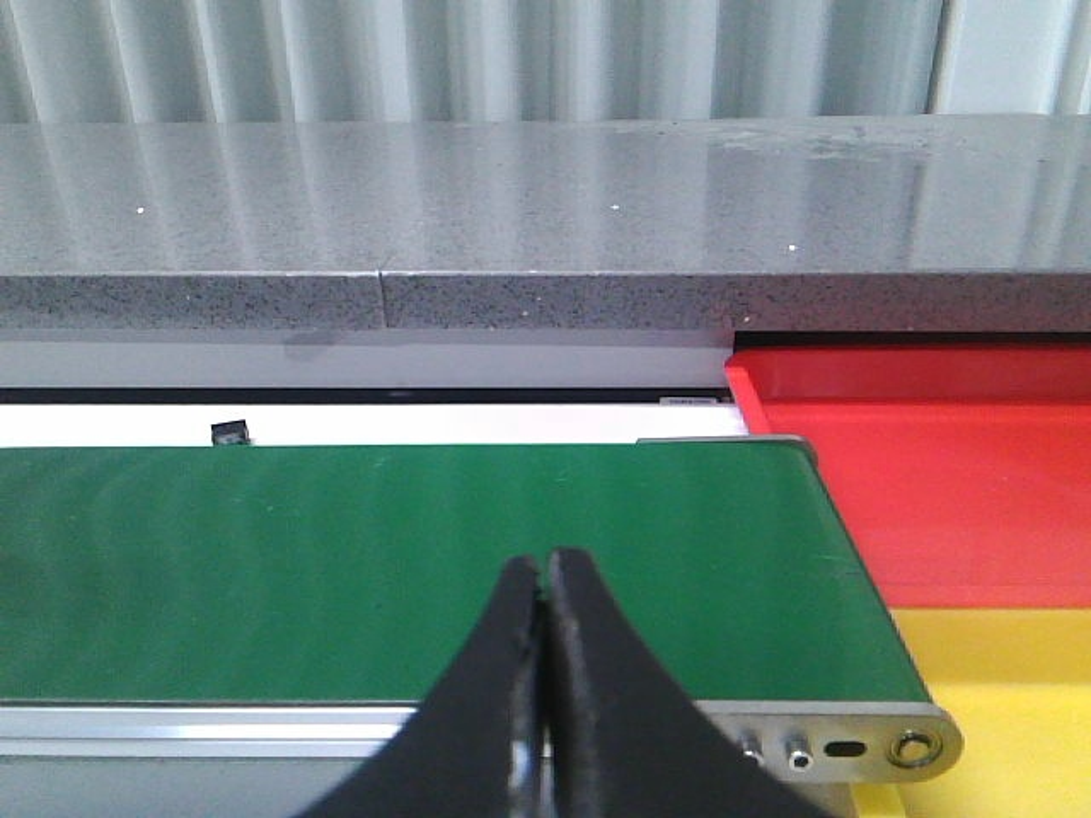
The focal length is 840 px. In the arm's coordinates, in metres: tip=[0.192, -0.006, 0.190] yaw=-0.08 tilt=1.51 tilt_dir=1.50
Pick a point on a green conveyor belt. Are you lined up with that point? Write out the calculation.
Green conveyor belt: at (225, 571)
Going straight down, the gripper lands: below the image
Error right in the image ≈ -0.124 m
Error up in the image ≈ 0.157 m
Image right, in the arm's axes = (cos(yaw), sin(yaw)) = (cos(-0.08), sin(-0.08)) = (0.997, -0.080)
Image up, in the arm's axes = (-sin(yaw), cos(yaw)) = (0.080, 0.997)
Move = error right · image right + error up · image up = -0.124 · (0.997, -0.080) + 0.157 · (0.080, 0.997) = (-0.111, 0.166) m
New position = tip + move = (0.192, -0.006) + (-0.111, 0.166) = (0.081, 0.160) m
Length of the move = √((-0.111)² + 0.166²) = 0.200 m
Lined up (within 0.02 m)? 0.200 ≥ 0.02, so no
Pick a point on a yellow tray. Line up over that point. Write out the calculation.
Yellow tray: at (1010, 672)
Going straight down, the gripper lands: below the image
Error right in the image ≈ 0.168 m
Error up in the image ≈ 0.166 m
Image right, in the arm's axes = (cos(yaw), sin(yaw)) = (cos(-0.08), sin(-0.08)) = (0.997, -0.080)
Image up, in the arm's axes = (-sin(yaw), cos(yaw)) = (0.080, 0.997)
Move = error right · image right + error up · image up = 0.168 · (0.997, -0.080) + 0.166 · (0.080, 0.997) = (0.181, 0.152) m
New position = tip + move = (0.192, -0.006) + (0.181, 0.152) = (0.373, 0.146) m
Length of the move = √(0.181² + 0.152²) = 0.236 m
Lined up already (within 0.02 m)? 0.236 ≥ 0.02, so no
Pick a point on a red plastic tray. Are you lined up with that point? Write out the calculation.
Red plastic tray: at (957, 450)
Going straight down, the gripper lands: below the image
Error right in the image ≈ 0.224 m
Error up in the image ≈ 0.341 m
Image right, in the arm's axes = (cos(yaw), sin(yaw)) = (cos(-0.08), sin(-0.08)) = (0.997, -0.080)
Image up, in the arm's axes = (-sin(yaw), cos(yaw)) = (0.080, 0.997)
Move = error right · image right + error up · image up = 0.224 · (0.997, -0.080) + 0.341 · (0.080, 0.997) = (0.251, 0.322) m
New position = tip + move = (0.192, -0.006) + (0.251, 0.322) = (0.443, 0.316) m
Length of the move = √(0.251² + 0.322²) = 0.408 m
Lined up (within 0.02 m)? 0.408 ≥ 0.02, so no
